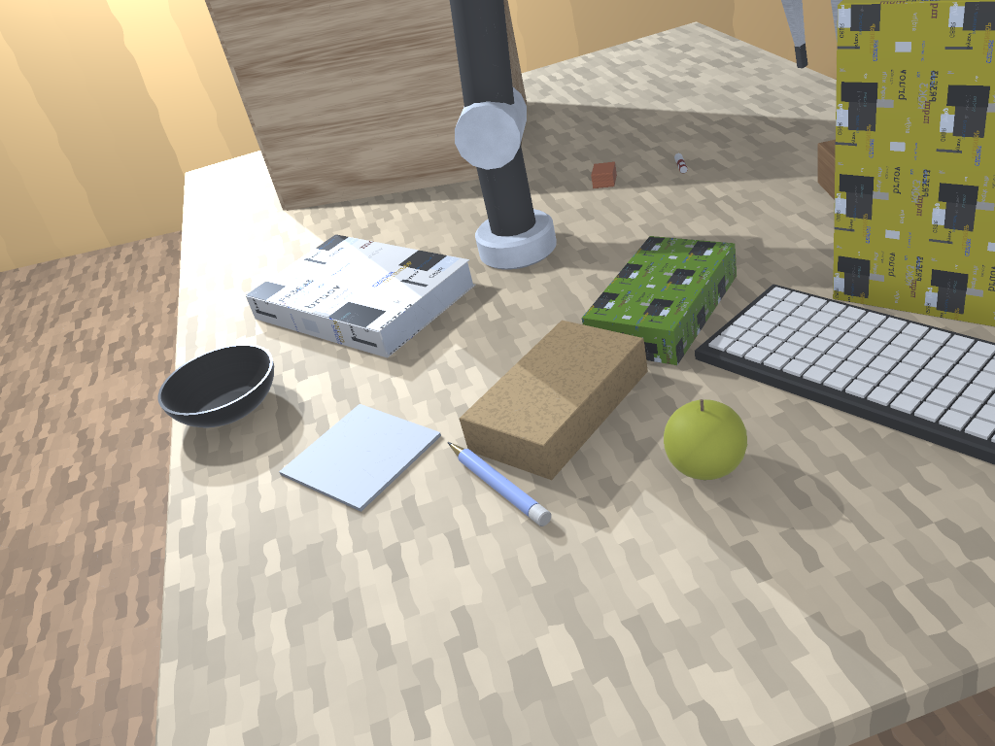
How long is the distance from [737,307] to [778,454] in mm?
221

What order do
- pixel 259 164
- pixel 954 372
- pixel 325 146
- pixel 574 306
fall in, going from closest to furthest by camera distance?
pixel 954 372 < pixel 574 306 < pixel 325 146 < pixel 259 164

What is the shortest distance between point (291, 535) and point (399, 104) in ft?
2.291

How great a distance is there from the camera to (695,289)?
852mm

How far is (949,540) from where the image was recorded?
60.7cm

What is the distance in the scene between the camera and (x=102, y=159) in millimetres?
3142

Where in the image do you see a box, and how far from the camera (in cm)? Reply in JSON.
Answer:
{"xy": [666, 294], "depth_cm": 85.5}

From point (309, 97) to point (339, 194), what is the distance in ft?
0.480

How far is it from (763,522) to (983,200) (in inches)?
12.92

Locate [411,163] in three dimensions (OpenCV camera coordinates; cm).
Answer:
(-12.3, -30.0, 127.5)

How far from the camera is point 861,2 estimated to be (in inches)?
27.44

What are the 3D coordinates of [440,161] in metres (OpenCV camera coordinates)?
(-0.081, -0.302, 1.270)

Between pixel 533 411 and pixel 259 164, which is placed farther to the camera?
pixel 259 164

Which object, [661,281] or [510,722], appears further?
[661,281]

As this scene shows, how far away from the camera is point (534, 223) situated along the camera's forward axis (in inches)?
41.24

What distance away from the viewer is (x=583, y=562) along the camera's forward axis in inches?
25.85

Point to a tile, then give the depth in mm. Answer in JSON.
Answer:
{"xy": [360, 456], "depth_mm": 807}

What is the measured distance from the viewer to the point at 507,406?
0.764 m

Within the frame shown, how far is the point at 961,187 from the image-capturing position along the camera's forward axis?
729mm
